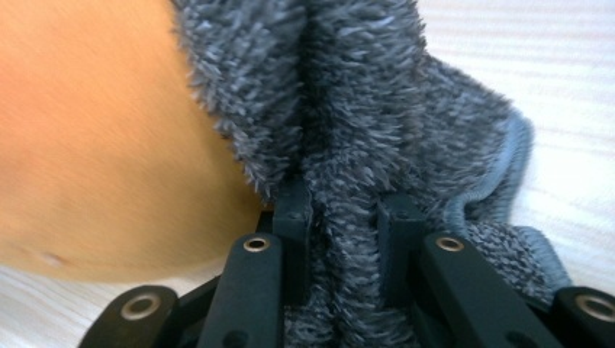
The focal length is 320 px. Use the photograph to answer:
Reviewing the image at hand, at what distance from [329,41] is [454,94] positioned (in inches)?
2.21

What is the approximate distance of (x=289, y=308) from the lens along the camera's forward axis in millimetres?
81

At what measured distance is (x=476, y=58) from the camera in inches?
6.04

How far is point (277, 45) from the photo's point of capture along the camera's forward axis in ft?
0.232

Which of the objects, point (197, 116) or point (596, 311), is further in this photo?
point (197, 116)

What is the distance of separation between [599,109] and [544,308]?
0.114 m

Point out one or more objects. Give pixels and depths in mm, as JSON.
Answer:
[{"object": "knitted blue-grey hem", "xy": [511, 171], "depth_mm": 105}, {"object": "fuzzy grey cloth", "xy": [377, 109], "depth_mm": 83}]

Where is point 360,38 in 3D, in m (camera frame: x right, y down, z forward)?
(0.013, -0.033, 0.077)

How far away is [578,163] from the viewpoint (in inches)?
4.79

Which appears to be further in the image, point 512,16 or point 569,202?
point 512,16

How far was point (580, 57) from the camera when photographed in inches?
5.61

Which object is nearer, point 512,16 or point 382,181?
point 382,181

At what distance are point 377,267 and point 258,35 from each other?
6.4 cm

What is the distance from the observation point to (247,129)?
0.080 metres

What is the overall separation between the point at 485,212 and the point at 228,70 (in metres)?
0.090

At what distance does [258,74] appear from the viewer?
2.86 inches

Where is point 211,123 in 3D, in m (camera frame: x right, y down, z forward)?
(-0.025, -0.013, 0.084)

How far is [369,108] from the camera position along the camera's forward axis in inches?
3.24
